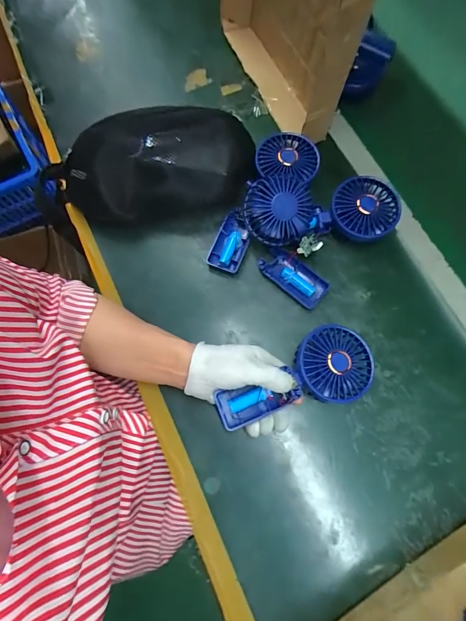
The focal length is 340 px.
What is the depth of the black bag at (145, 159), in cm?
46.6
